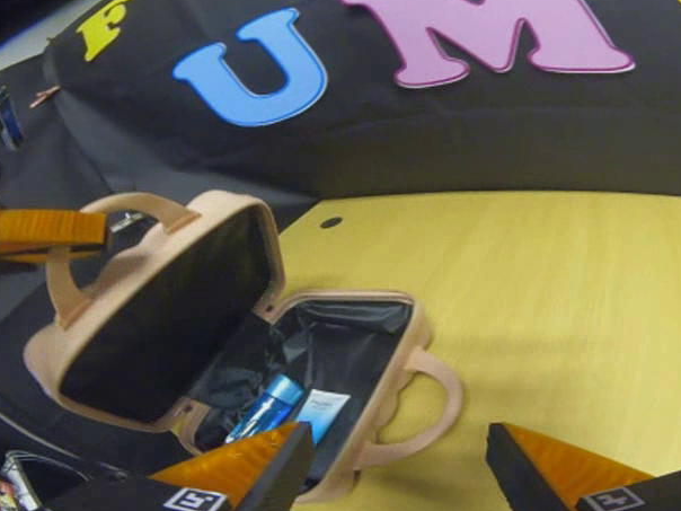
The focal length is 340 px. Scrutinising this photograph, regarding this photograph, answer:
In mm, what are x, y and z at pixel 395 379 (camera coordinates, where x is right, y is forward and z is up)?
(52, 314, -138)

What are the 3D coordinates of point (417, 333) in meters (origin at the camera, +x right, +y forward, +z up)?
(0.082, 0.351, -0.094)

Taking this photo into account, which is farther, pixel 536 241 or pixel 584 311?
pixel 536 241

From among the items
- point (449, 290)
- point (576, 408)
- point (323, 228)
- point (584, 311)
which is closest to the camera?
point (576, 408)

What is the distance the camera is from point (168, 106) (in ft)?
2.017

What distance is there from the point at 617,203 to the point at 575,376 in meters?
0.428

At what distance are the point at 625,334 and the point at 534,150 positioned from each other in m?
0.403

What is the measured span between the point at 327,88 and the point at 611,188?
1.908ft

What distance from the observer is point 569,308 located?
1.139 ft

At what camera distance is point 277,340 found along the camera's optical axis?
1.534 feet

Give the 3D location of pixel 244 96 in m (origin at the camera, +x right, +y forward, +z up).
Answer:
(-0.219, 0.623, 0.399)

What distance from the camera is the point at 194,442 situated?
34.2 centimetres

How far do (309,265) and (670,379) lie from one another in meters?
0.647

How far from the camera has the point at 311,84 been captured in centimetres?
58.1

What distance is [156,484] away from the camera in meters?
0.064

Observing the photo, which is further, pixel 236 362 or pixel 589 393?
pixel 236 362

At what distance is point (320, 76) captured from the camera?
56.1 centimetres

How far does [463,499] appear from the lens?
20.3 cm

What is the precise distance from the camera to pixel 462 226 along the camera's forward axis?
1.939 ft

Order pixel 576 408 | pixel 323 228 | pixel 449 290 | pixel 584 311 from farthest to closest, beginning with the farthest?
pixel 323 228 → pixel 449 290 → pixel 584 311 → pixel 576 408

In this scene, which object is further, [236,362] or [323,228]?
[323,228]

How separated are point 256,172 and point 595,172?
2.375 ft
